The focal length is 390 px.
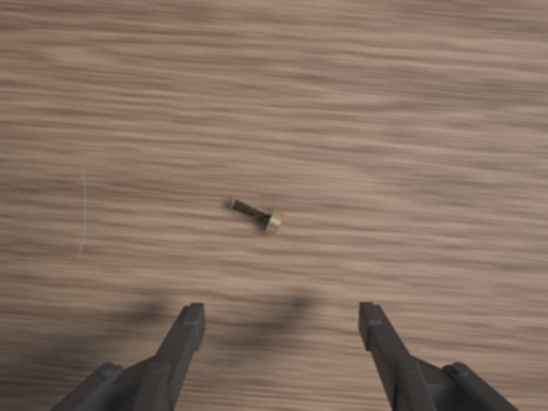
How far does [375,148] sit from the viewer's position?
19.2 cm

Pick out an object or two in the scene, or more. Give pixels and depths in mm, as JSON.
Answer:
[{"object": "bolt", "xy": [260, 215], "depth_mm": 185}]

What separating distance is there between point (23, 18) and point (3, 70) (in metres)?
0.027

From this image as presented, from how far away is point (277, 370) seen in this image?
19.4 centimetres

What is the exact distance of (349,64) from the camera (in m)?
0.192

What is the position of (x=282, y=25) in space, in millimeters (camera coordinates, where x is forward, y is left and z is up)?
(191, -4, 88)

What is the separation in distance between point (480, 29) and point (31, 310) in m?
0.259

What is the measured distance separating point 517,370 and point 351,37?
0.183m

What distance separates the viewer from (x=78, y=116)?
192 millimetres

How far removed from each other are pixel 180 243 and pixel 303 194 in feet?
0.213

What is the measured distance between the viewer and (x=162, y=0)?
191mm

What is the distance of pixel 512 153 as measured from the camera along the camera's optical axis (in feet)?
0.631

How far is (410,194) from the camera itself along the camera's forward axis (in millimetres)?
193

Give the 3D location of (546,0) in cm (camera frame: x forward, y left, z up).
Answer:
(19.1, -13.3, 10.0)

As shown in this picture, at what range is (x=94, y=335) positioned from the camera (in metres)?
0.193
